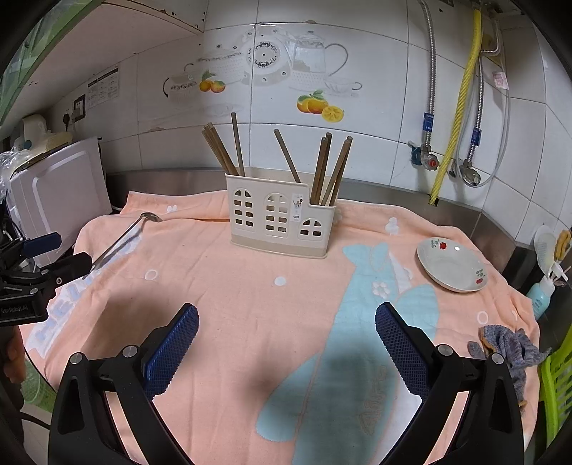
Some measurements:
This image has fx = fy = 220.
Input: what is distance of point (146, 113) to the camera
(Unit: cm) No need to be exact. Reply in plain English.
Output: Point (146, 113) appears at a camera distance of 42 cm.
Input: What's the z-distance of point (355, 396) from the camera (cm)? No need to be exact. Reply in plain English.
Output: The estimated depth of point (355, 396) from the camera is 20 cm.
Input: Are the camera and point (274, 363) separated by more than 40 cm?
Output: No.
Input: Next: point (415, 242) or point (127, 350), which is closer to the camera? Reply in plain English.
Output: Between point (415, 242) and point (127, 350), the lens is nearest to point (127, 350).
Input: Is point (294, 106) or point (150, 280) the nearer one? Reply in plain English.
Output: From the camera's viewpoint, the closer of point (294, 106) and point (150, 280) is point (150, 280).
